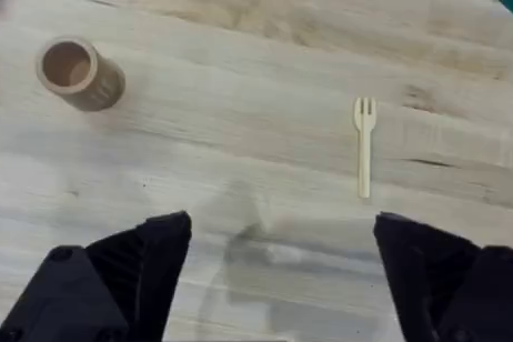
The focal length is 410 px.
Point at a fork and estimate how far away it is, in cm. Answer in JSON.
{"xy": [364, 144], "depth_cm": 44.9}
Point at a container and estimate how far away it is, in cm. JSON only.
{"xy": [80, 76], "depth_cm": 41.6}
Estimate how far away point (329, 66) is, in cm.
45.7
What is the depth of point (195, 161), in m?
0.438
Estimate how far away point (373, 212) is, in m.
0.447
